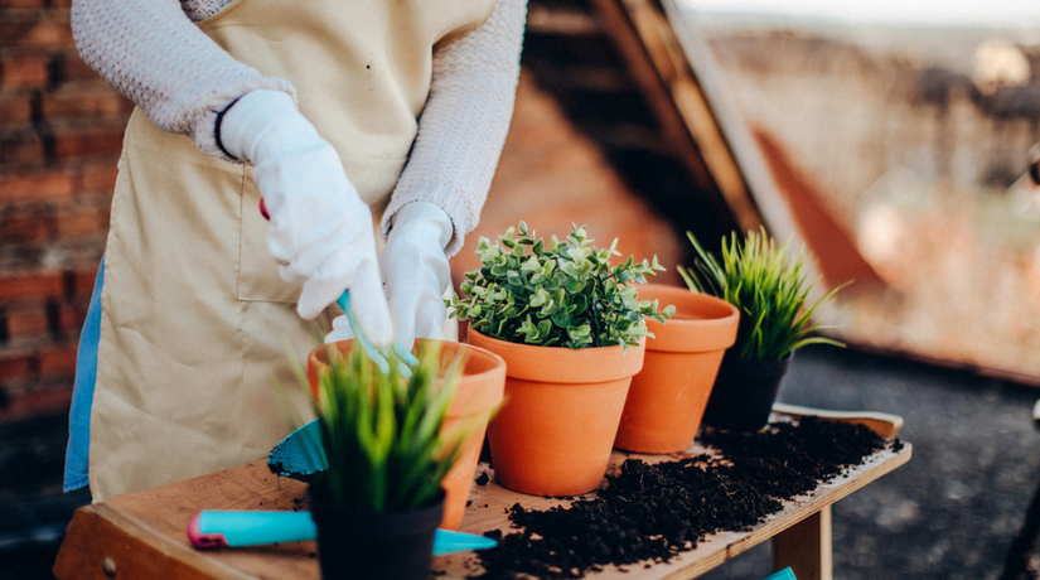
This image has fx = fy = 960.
1. What is the true 3D distance from the white gardening glove seen at (309, 209) to the black plastic pot seen at (744, 394) in millimetres? Number only.
475
2. Longest visible extent of the black plastic pot seen at (744, 394) in millimetres? Number only.
109
3. In terms of depth, which comes first from the camera: the white gardening glove seen at (309, 209) or the black plastic pot seen at (744, 394)?
white gardening glove
